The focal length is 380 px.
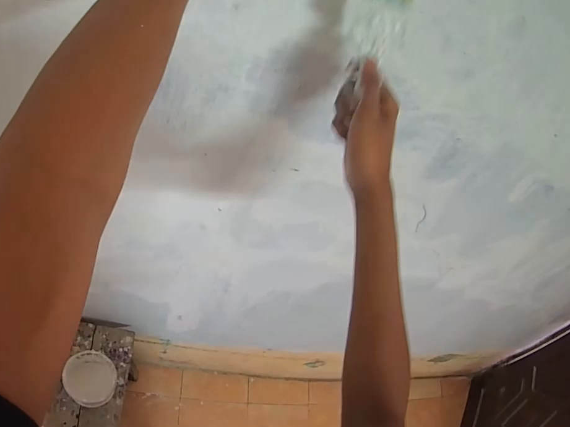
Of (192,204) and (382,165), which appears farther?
(192,204)

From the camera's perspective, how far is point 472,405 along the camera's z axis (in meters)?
1.90

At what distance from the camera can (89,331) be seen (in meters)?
1.00

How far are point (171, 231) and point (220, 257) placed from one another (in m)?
0.13

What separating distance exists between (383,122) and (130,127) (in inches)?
10.15

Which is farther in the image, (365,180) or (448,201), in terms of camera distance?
(448,201)

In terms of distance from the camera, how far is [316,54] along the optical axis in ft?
1.42

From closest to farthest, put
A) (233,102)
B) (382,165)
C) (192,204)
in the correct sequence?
(382,165) < (233,102) < (192,204)

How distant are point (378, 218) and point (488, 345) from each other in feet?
5.01

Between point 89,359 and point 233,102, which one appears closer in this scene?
point 233,102

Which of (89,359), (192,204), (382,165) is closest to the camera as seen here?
(382,165)

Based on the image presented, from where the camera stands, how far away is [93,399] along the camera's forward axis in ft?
2.58

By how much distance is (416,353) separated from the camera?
1.45 meters

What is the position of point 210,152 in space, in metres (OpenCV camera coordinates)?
(-0.106, -0.089, 0.542)

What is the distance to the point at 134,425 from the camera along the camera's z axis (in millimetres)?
1263

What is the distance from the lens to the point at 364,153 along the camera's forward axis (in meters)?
0.36

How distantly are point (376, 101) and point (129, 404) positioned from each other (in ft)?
4.78

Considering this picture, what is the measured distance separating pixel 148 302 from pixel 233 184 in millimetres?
518

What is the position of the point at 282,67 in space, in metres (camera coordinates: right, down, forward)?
(0.004, -0.177, 0.443)

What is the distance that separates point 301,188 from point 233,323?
0.64 meters

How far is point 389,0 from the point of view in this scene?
1.082ft

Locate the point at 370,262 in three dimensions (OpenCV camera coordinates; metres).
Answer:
(0.088, 0.048, 0.379)

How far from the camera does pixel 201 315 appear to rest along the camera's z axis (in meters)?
1.04
